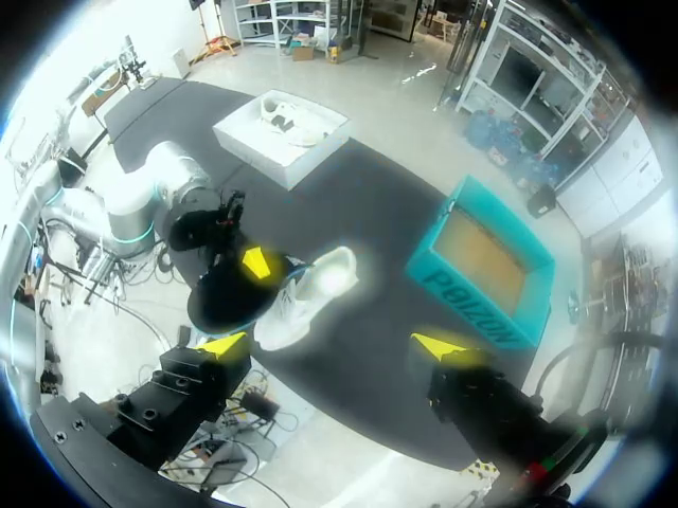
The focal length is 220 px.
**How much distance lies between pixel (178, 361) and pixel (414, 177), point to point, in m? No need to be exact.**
About 0.74 meters.

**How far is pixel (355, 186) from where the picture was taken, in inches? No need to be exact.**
Close to 25 inches.

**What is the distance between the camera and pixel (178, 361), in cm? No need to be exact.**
About 6 centimeters.

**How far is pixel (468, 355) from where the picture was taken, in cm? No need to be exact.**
Pixel (468, 355) sits about 7 centimeters away.

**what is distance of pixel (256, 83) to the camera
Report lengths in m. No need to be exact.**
Maybe 2.19 meters.

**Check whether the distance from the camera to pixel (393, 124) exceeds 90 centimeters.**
yes

